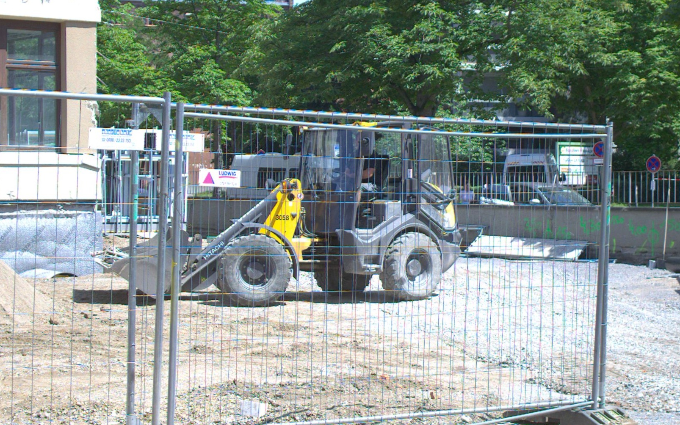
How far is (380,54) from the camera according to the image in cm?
3711

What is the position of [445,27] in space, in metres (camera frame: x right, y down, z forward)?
(2.86, -5.00, 39.48)

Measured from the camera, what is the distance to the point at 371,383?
37.9 ft

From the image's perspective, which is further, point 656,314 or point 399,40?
point 399,40

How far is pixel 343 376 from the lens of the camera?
41.3ft

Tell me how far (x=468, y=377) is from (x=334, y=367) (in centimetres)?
120

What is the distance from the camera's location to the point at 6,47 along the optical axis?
91.5 feet

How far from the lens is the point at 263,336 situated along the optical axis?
15.5 metres

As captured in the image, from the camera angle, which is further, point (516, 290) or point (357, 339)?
point (516, 290)

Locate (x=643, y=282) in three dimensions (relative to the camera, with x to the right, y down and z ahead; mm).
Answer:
(4972, 1149, 23789)

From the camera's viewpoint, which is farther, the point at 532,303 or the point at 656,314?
the point at 532,303

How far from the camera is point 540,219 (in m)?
31.9

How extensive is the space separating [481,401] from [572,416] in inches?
72.8

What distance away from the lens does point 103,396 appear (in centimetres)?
1090

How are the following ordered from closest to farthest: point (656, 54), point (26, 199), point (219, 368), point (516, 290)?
point (219, 368) < point (516, 290) < point (26, 199) < point (656, 54)

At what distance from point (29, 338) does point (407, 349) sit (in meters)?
3.80

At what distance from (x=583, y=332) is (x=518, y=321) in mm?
1299

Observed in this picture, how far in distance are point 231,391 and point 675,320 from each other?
834 centimetres

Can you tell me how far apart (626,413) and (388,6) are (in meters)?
27.3

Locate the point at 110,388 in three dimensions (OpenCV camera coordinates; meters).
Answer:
(-1.76, 1.34, 11.14)

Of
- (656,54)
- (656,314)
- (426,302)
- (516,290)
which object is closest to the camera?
(656,314)

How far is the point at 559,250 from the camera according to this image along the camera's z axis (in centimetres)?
3083

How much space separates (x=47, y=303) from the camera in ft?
55.1
